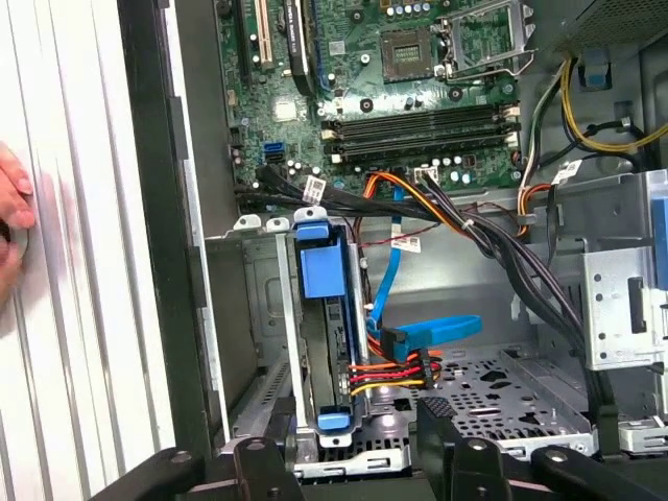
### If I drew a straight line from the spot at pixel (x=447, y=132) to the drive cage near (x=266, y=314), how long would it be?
22.4cm

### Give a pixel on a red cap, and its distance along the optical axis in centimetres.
I can't tell, because I don't see any red cap.

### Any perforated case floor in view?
yes

